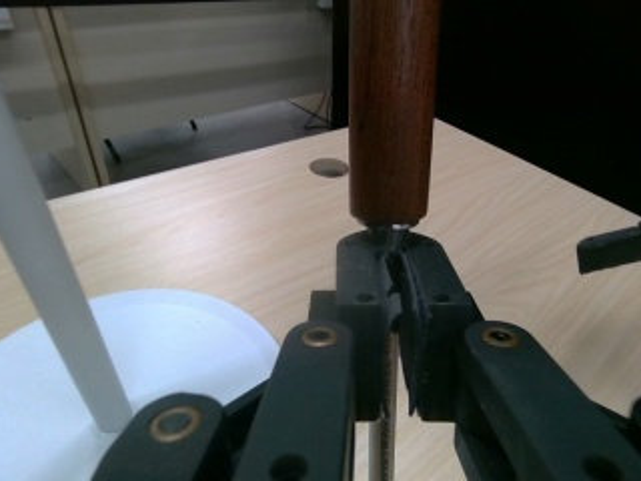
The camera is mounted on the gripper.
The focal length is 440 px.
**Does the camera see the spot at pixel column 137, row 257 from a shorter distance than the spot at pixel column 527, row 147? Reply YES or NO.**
YES

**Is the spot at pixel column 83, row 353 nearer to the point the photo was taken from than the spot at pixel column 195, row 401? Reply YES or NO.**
NO

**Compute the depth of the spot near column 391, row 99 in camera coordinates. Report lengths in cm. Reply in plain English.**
The depth is 9.0 centimeters.

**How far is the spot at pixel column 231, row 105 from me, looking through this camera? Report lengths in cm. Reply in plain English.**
About 168.2 centimeters from the camera.

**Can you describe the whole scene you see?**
My black gripper jaws are closed around a thin metal shaft hanging below a reddish-brown handle. Beneath it is a light wood-grain table with a round hole in its top, and a white round base with a white pole stands on the left. Pale panels and a grey floor are visible in the background, with a dark area at the upper right.

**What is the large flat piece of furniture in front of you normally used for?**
Working or putting things on

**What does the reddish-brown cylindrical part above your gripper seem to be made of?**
Dark, polished wood

